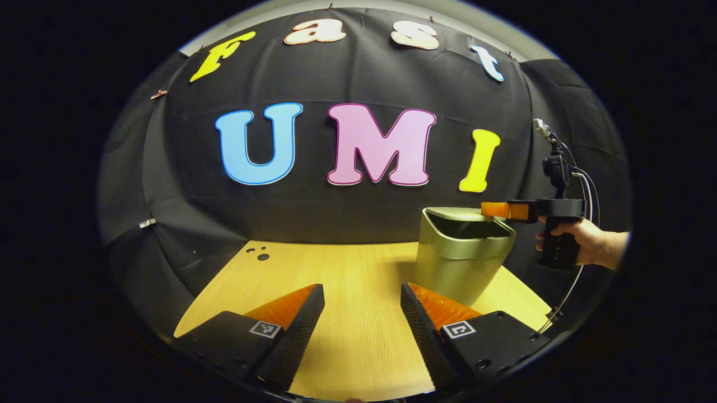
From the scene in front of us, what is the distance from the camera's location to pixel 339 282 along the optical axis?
538 mm

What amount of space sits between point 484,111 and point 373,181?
1.933 feet

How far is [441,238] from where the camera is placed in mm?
319

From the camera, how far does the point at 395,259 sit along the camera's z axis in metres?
0.659

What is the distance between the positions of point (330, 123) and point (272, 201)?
37.2cm

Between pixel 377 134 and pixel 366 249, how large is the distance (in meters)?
0.514

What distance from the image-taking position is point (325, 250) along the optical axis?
72.5 centimetres

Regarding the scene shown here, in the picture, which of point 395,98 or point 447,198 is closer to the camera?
point 395,98

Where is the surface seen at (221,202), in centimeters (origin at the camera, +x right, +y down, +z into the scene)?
(-55.7, -2.3, 57.3)

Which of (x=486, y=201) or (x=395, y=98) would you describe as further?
(x=486, y=201)

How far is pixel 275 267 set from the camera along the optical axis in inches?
23.19

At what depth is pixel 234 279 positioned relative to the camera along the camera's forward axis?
1.594 feet

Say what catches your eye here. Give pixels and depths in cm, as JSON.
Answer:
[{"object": "bin", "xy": [459, 268], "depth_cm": 31.3}]

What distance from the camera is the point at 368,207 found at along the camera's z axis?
65.7cm

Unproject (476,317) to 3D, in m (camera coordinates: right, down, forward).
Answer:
(0.067, 0.071, 0.067)

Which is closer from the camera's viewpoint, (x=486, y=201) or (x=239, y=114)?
(x=239, y=114)

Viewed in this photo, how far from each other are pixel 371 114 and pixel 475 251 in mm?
511

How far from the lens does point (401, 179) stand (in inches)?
23.66
